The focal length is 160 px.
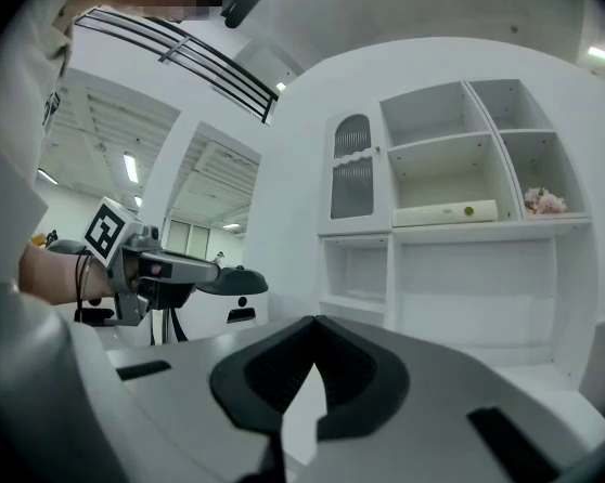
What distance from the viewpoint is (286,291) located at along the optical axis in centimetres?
110.0

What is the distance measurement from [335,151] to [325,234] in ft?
1.30

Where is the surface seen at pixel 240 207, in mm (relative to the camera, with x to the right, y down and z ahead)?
(-1504, -814, 3795)

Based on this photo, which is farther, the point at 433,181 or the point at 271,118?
the point at 271,118

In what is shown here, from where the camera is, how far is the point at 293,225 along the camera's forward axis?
1156 mm

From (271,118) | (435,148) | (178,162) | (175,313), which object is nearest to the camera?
(435,148)

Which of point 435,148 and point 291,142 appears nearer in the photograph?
point 435,148

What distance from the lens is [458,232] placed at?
1.234ft

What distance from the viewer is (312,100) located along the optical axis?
1.31 meters

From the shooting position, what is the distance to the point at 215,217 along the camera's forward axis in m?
4.58

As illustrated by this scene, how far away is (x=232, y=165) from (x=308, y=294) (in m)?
2.18

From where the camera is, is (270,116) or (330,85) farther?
(270,116)

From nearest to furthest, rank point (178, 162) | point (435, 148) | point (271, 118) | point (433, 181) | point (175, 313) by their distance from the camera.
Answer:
point (435, 148) < point (433, 181) < point (175, 313) < point (178, 162) < point (271, 118)

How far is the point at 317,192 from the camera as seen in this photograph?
105.0 cm

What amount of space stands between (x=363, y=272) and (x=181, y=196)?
161.80 inches

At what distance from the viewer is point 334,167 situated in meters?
0.67

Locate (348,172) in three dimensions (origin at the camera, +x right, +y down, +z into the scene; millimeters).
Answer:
(185, -281, 620)

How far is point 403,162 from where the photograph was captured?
562 mm

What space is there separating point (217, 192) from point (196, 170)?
0.95 m

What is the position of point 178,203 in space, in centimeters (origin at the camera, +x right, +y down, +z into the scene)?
(-315.2, -94.9, 358.7)

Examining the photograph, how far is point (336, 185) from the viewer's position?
2.136 feet

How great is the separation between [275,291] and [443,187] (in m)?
1.18

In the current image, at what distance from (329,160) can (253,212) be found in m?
1.06
